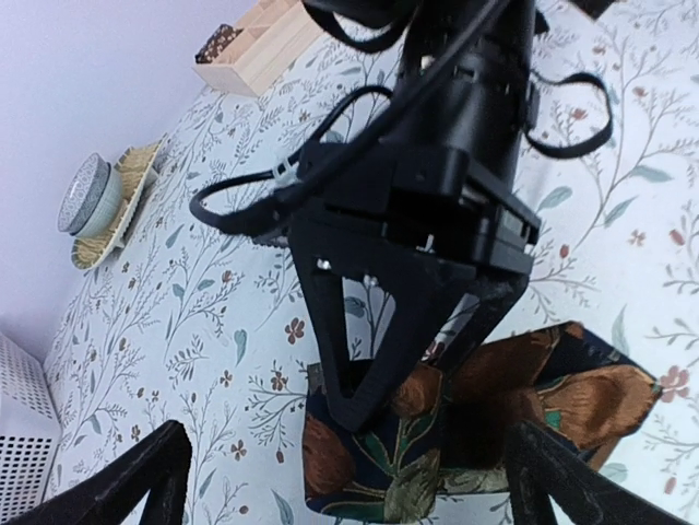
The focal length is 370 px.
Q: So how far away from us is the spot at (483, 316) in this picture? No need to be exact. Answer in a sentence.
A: The camera's distance to the spot at (483, 316) comes out to 155 millimeters.
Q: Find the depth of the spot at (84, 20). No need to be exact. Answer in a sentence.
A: The camera is separated from the spot at (84, 20) by 383 millimeters.
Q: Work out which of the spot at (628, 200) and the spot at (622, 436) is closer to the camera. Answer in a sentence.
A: Of the spot at (628, 200) and the spot at (622, 436), the camera is closer to the spot at (622, 436).
